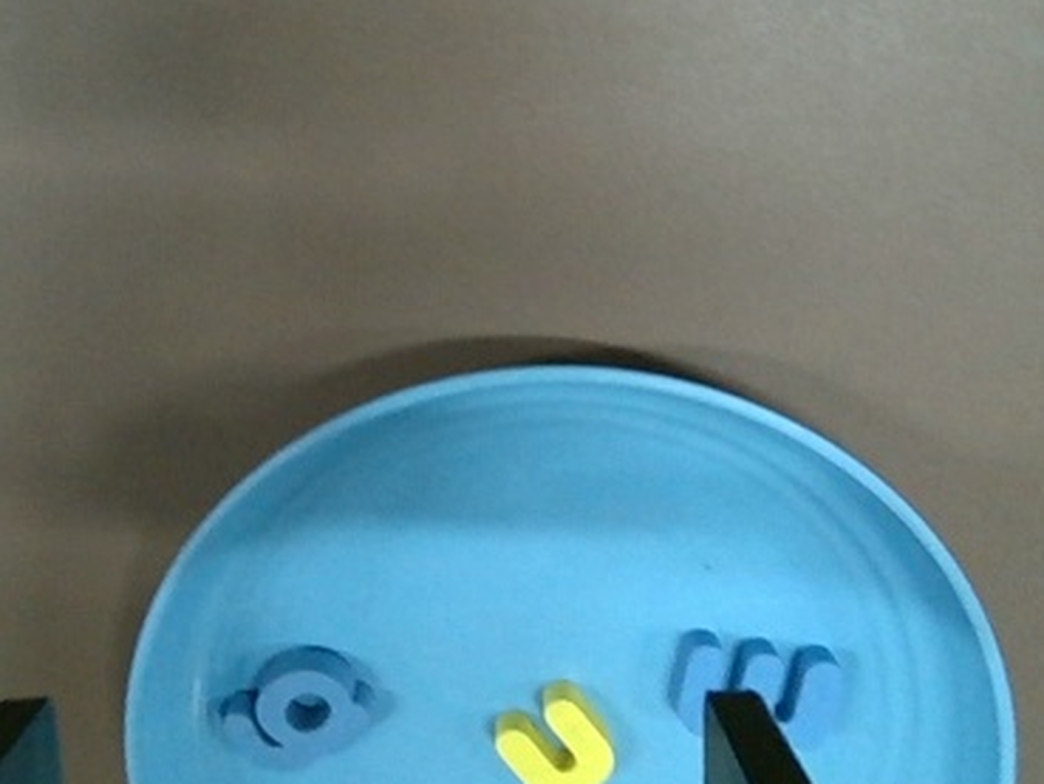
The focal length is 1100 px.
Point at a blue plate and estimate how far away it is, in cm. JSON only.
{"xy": [485, 539], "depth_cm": 25.2}
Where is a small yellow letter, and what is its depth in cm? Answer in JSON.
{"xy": [572, 771], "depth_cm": 25.7}
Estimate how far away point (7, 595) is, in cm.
26.8
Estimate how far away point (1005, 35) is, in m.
0.22
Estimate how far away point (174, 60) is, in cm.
23.2
